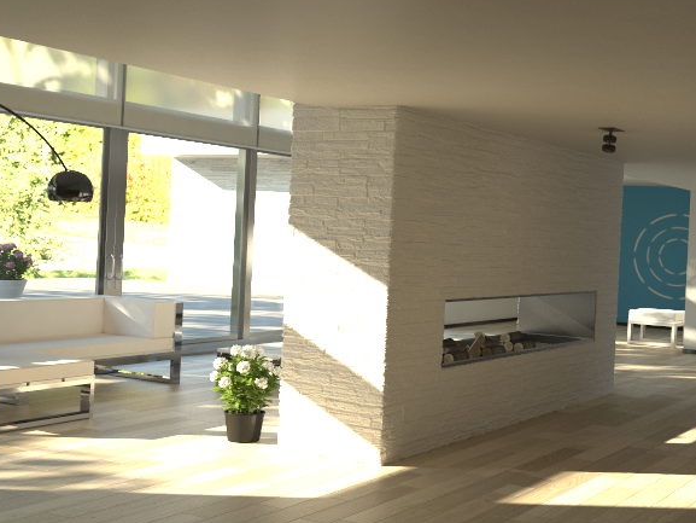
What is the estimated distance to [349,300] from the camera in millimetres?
5937

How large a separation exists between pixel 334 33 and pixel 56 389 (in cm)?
514

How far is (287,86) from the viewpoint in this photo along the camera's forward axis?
527cm

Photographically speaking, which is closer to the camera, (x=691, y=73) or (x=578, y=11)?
(x=578, y=11)

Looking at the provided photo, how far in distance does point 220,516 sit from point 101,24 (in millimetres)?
2138

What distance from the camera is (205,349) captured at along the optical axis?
10.8 m

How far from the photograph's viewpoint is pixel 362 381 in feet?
19.3

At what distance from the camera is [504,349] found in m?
7.66

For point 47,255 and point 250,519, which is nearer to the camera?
point 250,519

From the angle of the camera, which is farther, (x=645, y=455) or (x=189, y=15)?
(x=645, y=455)

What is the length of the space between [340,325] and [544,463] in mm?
1396

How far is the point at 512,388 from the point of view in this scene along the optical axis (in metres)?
7.19

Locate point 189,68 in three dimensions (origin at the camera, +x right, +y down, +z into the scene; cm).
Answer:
(-70, -86, 486)

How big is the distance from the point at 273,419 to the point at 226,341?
3.92 metres

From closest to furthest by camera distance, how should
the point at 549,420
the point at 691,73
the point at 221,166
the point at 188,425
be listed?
the point at 691,73 < the point at 188,425 < the point at 549,420 < the point at 221,166

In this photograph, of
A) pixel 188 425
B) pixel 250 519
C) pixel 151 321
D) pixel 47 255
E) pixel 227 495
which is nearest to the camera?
pixel 250 519

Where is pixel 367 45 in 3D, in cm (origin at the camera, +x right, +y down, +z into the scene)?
(7, -81, 399)

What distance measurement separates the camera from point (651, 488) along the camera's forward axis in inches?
215

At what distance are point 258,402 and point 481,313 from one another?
957 centimetres

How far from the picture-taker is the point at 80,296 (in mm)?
8699

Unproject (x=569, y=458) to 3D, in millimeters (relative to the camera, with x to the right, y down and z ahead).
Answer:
(1292, 1148, 6164)

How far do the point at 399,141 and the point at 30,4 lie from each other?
2.56 meters

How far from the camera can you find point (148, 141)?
10013 millimetres
